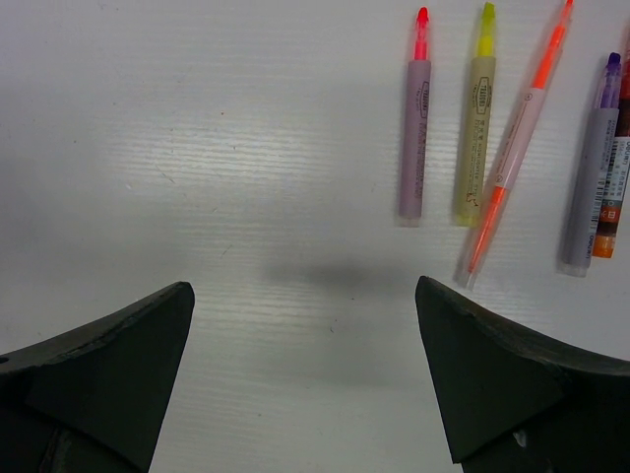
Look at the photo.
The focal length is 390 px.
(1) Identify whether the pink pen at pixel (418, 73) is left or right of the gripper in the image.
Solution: Right.
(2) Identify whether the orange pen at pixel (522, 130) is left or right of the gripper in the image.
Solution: Right.
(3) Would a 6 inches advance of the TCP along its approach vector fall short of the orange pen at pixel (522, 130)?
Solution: Nope.
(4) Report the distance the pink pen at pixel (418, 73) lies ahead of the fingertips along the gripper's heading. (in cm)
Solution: Approx. 10.0 centimeters.
